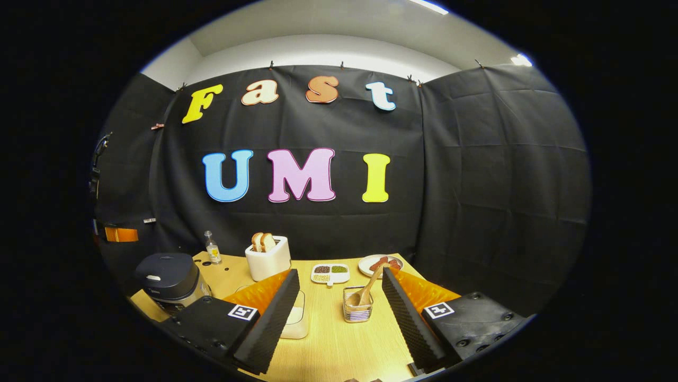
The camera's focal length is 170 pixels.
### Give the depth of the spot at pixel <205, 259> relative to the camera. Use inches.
25 inches from the camera.

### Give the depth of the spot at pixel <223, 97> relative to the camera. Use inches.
28 inches from the camera.

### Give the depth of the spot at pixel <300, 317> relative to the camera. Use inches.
14 inches from the camera.

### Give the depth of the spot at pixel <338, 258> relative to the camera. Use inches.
37 inches from the camera.

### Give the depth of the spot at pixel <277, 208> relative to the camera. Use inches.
33 inches from the camera.

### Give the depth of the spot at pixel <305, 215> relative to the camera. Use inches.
35 inches from the camera.

